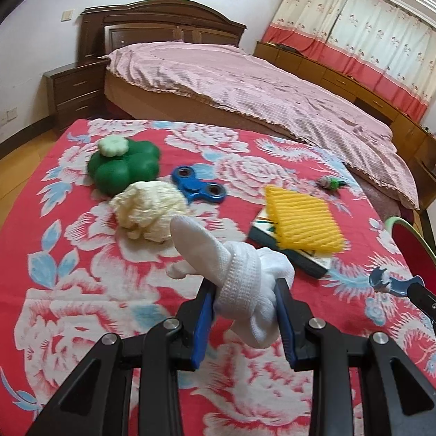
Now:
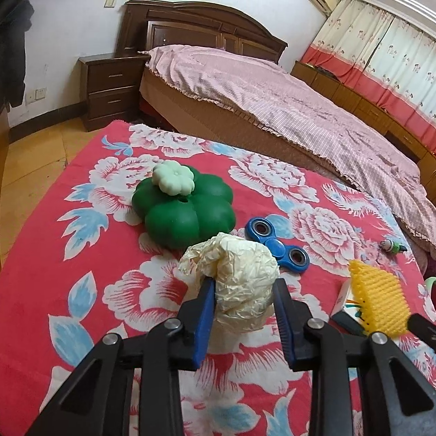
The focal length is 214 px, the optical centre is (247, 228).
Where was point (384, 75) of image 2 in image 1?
[347, 45]
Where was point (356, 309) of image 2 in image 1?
[270, 225]
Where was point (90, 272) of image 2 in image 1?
[57, 220]
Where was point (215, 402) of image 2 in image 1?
[136, 301]
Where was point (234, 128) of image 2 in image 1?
[192, 111]
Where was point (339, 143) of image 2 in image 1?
[294, 109]
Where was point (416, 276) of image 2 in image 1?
[367, 211]
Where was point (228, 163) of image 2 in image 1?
[165, 134]
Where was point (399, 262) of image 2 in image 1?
[343, 197]
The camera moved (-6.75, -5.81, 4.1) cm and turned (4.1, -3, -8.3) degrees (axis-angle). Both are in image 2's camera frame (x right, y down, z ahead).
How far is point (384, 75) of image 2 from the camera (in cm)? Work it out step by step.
In image 1: (347, 45)
Lens distortion: too large to triangulate
Estimated depth ≈ 199.4 cm
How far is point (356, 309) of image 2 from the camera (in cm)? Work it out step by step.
In image 1: (270, 225)
Lens distortion: too large to triangulate
Estimated depth ≈ 16.6 cm
